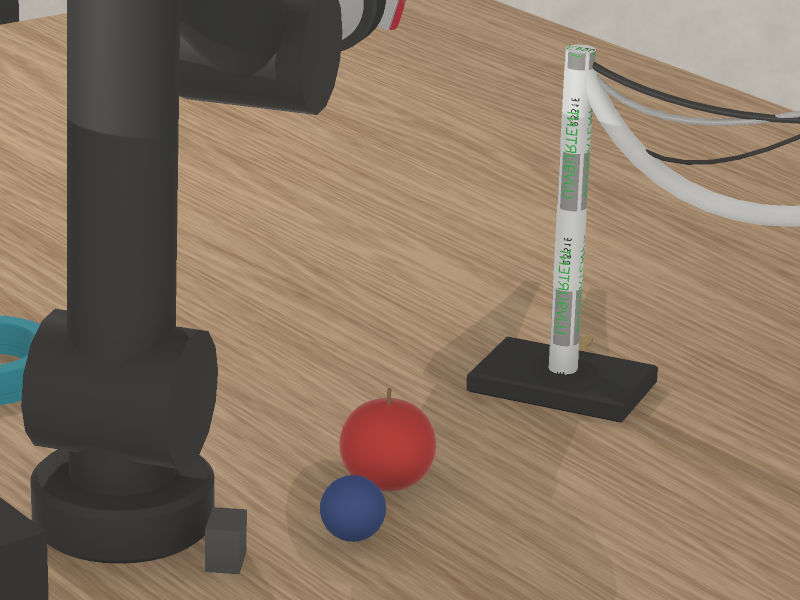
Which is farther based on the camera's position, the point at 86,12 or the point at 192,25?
the point at 192,25

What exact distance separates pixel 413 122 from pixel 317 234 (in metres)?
0.289

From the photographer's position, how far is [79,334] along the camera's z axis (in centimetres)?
151.7

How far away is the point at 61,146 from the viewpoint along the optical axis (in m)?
2.220

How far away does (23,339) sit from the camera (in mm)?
1804

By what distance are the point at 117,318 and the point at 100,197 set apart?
0.073 m

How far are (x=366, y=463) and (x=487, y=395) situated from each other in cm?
18.6

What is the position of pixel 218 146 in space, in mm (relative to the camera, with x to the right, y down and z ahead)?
(-155, -131, 2230)

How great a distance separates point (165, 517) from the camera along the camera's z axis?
60.40 inches

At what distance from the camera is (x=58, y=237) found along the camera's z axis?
2024 millimetres

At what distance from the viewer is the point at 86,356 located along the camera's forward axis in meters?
1.519

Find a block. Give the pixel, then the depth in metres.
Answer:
(225,540), 1.525 metres

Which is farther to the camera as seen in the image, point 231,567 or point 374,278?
point 374,278

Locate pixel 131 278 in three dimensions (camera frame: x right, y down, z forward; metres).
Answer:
(-0.154, -0.012, 1.498)

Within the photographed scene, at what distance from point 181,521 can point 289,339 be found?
0.330 metres

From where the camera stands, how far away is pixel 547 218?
2090mm

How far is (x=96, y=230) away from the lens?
58.61 inches

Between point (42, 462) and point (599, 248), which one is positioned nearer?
point (42, 462)
